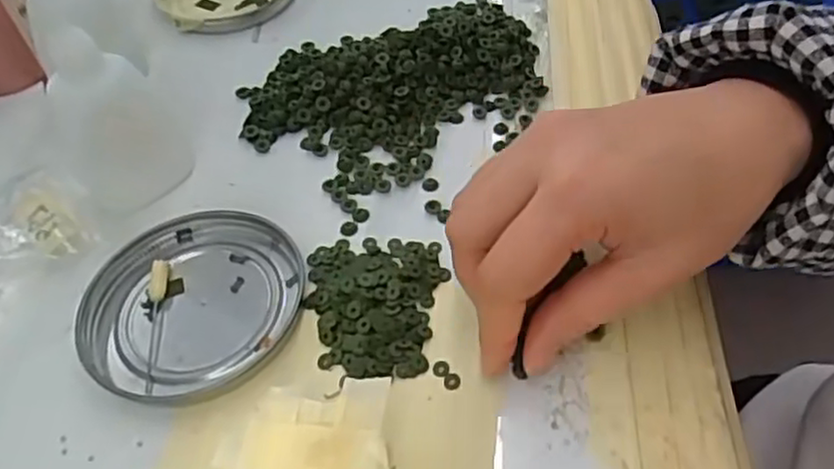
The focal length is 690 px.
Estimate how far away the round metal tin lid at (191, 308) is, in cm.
26.7
